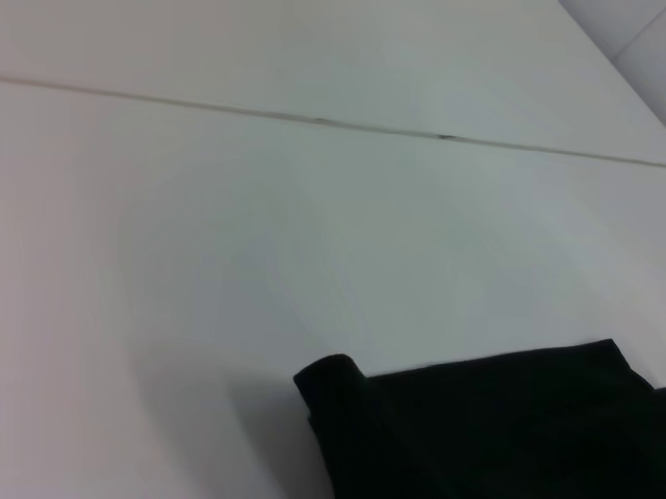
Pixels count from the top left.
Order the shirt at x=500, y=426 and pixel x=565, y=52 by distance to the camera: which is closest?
The shirt at x=500, y=426.
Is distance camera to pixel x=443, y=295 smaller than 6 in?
No.
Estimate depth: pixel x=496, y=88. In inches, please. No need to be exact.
21 in.
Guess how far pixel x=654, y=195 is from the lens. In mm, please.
594 mm.
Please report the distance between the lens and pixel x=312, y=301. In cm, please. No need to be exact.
27 cm.
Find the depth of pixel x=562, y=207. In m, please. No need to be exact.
0.47 m.
